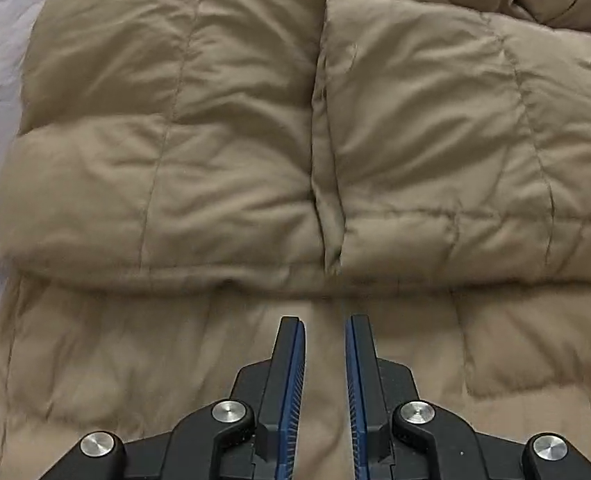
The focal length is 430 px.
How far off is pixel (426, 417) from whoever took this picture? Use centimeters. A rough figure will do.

~7 cm

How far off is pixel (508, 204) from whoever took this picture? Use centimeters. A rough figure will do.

~16 cm

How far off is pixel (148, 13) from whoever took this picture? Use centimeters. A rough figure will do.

~17 cm

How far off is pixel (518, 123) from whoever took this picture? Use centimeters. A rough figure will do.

~17 cm

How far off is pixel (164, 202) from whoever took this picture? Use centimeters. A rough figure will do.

~16 cm

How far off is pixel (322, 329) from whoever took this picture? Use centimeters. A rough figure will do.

~16 cm

